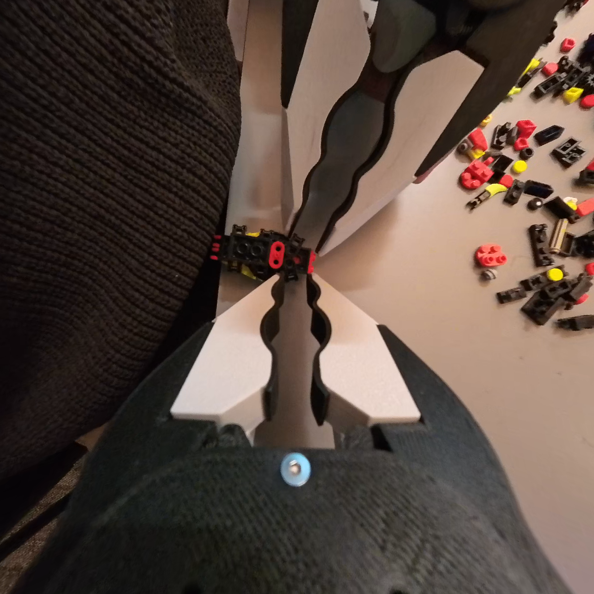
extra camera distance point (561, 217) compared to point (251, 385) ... 10.0 centimetres
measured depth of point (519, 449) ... 15.7 centimetres
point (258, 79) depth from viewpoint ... 18.5 centimetres
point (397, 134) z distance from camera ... 10.8 centimetres
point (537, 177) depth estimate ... 17.7 centimetres
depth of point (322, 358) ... 8.0 centimetres
